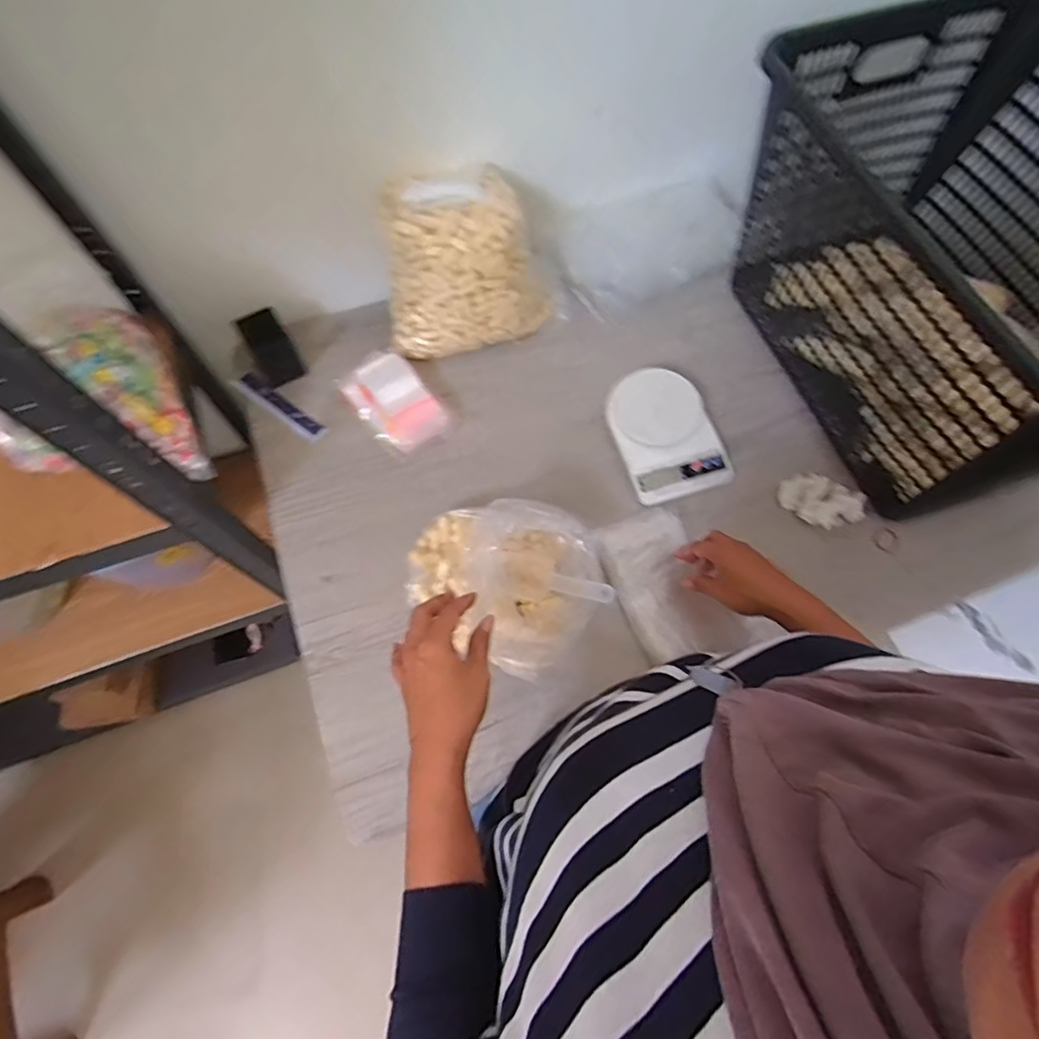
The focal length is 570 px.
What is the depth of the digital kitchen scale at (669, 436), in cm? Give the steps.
Edge pixels: (637, 370), (690, 494)
True span ≈ 18.0 cm
Span in pixels = √((690 - 637)² + (494 - 370)²) = 135 px
Distance = focal length × true span / span in pixels = 570 × 18.0 / 135 = 76.0 cm
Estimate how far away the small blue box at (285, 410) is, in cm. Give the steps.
Edge pixels: (240, 376), (321, 436)
True span ≈ 13.7 cm
Span in pixels = √((321 - 240)² + (436 - 376)²) = 101 px
Distance = focal length × true span / span in pixels = 570 × 13.7 / 101 = 77.3 cm
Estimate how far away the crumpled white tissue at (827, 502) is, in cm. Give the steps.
Edge pixels: (780, 483), (862, 521)
True span ≈ 11.4 cm
Span in pixels = √((862 - 780)² + (521 - 483)²) = 90 px
Distance = focal length × true span / span in pixels = 570 × 11.4 / 90 = 72.2 cm
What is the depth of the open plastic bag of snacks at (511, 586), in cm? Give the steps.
Edge pixels: (435, 519), (569, 648)
True span ≈ 21.2 cm
Span in pixels = √((569 - 435)² + (648 - 519)²) = 186 px
Distance = focal length × true span / span in pixels = 570 × 21.2 / 186 = 65.0 cm
